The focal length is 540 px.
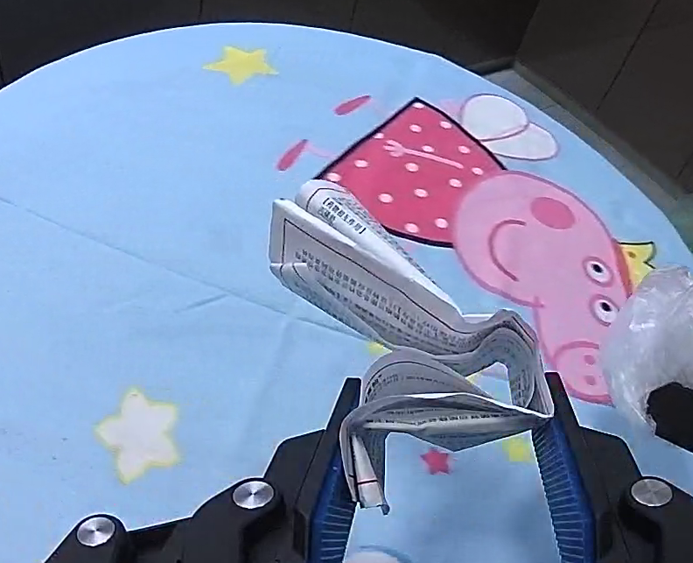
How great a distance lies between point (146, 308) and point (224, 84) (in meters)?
0.179

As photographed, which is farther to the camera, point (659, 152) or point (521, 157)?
point (659, 152)

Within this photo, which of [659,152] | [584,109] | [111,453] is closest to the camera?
[111,453]

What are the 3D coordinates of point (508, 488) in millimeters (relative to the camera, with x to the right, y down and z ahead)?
(66, 89, 210)

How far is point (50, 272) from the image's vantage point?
242mm

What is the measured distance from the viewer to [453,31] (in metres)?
1.224

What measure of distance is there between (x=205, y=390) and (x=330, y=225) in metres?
0.122

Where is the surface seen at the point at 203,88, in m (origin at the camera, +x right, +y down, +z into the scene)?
(-0.101, -0.127, 0.339)

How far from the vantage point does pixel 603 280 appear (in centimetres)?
28.7

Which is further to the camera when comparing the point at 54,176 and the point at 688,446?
the point at 54,176

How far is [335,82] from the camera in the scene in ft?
1.189

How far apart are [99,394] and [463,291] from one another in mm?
183

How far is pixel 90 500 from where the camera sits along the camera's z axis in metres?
0.185

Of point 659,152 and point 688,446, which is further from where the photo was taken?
point 659,152

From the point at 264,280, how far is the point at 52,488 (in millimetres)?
139

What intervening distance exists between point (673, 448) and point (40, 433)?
0.296 metres

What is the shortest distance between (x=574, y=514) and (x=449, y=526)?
0.448ft

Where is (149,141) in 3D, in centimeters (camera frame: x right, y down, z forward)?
(-12.2, -8.2, 30.3)

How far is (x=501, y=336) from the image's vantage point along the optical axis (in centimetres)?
11.3

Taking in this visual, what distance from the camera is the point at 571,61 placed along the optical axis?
4.428 feet

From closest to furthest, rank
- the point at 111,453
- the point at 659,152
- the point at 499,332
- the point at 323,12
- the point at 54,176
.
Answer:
the point at 499,332, the point at 111,453, the point at 54,176, the point at 323,12, the point at 659,152

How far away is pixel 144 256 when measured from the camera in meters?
0.256

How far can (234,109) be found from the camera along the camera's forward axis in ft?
1.081
